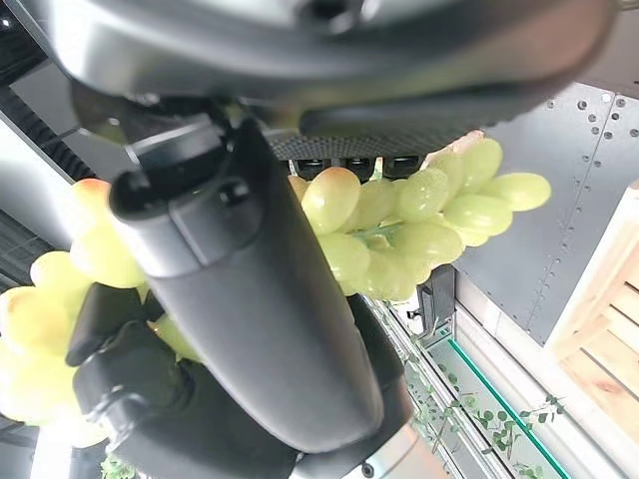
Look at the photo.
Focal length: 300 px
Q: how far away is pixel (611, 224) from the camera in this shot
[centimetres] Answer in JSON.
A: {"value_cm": 32.9}
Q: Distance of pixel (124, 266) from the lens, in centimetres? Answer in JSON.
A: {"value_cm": 10.2}
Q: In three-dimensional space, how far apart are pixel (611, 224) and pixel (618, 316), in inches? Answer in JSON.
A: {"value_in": 12.2}
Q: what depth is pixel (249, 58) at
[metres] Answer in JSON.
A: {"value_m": 0.042}
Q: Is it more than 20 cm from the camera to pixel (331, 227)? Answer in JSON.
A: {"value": false}
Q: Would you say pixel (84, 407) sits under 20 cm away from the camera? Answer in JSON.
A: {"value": true}
